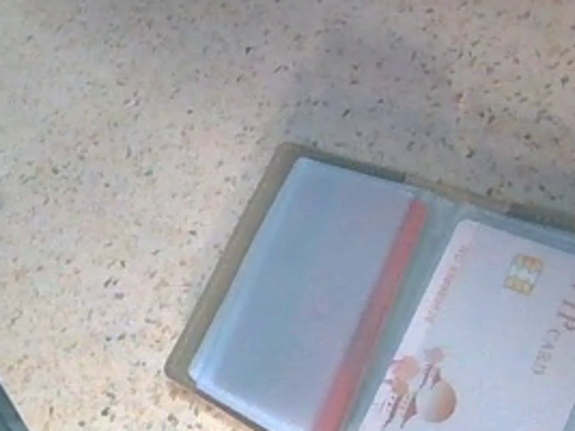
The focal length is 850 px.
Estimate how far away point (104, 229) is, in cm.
39.5
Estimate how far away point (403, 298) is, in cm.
27.4
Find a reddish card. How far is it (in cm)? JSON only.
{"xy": [371, 320], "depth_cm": 27.7}
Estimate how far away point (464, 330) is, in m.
0.257
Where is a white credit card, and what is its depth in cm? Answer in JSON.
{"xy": [487, 382], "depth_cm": 24.5}
